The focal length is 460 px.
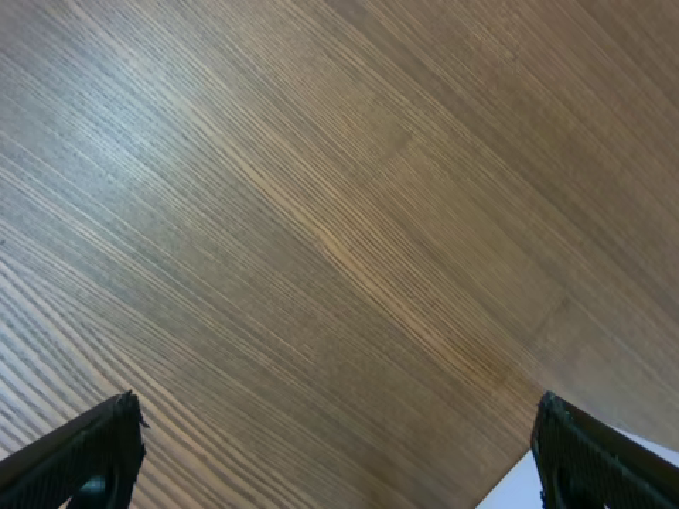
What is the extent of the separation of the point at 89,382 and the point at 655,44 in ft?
1.563

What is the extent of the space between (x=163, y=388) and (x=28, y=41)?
8.25 inches

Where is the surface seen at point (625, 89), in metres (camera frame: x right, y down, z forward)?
(0.225, -0.130, 0.357)

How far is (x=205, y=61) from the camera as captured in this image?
0.915ft

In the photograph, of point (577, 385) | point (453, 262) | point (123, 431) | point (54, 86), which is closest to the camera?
point (123, 431)

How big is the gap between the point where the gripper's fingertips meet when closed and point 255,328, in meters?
0.191

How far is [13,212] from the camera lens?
0.250 metres

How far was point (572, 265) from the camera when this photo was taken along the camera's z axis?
338mm

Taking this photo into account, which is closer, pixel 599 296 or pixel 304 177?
pixel 304 177

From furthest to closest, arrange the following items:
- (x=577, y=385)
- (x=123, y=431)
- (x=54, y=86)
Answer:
1. (x=577, y=385)
2. (x=54, y=86)
3. (x=123, y=431)

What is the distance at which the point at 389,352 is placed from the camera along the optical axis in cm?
30.0

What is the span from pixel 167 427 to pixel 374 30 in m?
0.282

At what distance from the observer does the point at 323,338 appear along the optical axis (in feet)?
0.950

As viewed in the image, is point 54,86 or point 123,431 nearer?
point 123,431

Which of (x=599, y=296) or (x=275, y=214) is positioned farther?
(x=599, y=296)

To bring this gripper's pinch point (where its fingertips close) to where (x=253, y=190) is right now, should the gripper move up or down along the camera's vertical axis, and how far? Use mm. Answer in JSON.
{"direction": "up", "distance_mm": 73}

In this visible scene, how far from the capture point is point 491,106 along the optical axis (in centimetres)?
32.7

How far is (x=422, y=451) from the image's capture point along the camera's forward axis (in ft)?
0.994

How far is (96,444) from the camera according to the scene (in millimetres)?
78

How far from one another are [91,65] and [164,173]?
0.240 ft

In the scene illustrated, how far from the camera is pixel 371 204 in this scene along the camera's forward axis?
0.301 m

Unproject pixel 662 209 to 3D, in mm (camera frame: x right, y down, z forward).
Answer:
(257, -36, 362)

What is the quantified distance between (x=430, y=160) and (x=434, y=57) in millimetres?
73

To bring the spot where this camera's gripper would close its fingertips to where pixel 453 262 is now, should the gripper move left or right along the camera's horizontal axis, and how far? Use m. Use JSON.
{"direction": "right", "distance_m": 0.078}

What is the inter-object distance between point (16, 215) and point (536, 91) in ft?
1.144

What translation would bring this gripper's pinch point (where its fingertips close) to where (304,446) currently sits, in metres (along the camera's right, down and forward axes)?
(-0.021, 0.085, 0.189)

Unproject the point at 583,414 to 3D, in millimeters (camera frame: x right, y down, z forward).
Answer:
(43, 28, 80)
